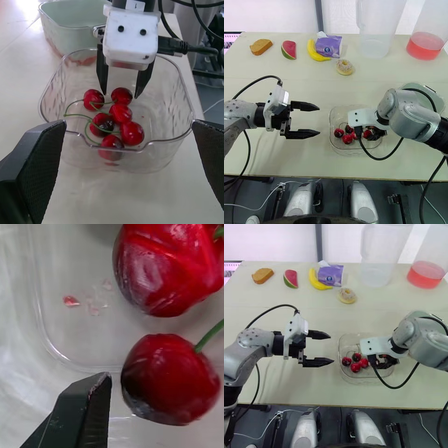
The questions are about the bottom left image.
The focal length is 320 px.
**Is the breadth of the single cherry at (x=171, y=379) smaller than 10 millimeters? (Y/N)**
N.

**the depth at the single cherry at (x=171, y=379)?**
92 millimeters or so.

